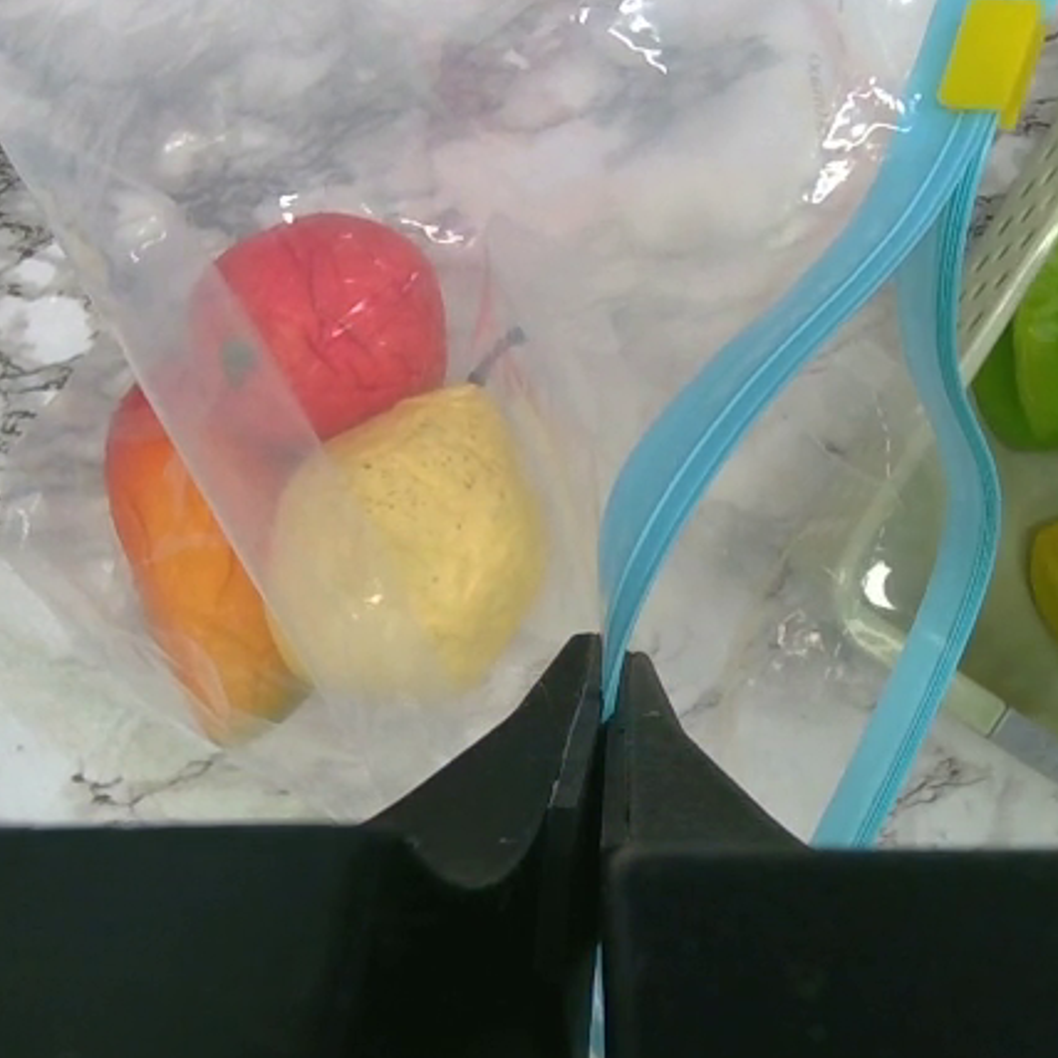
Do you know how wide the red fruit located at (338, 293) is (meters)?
0.063 meters
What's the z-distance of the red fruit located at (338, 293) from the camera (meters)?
0.247 meters
